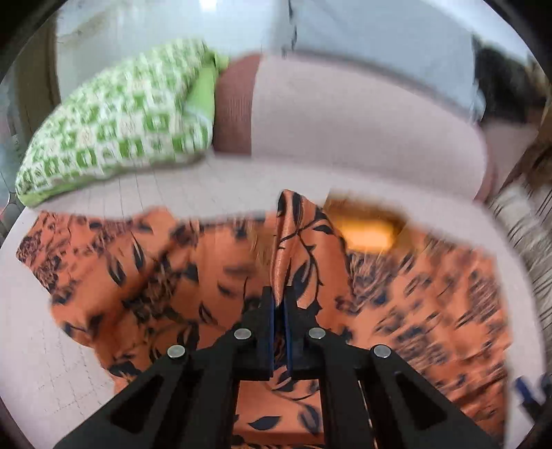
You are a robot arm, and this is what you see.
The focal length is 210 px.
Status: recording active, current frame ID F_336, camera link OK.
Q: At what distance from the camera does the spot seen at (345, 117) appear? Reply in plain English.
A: The camera is 0.358 metres from the spot seen at (345, 117).
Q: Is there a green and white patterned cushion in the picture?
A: Yes, a green and white patterned cushion sits toward the upper left.
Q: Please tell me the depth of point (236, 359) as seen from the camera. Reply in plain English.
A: Depth: 0.068 metres.
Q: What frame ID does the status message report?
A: The status message reports frame ID F_336.
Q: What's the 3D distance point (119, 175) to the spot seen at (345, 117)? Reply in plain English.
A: Approximately 0.464 metres.
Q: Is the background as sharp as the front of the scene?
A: No, the background looks noticeably blurrier than the front of the scene.
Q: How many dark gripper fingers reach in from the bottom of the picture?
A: Two dark gripper fingers reach in from the bottom.
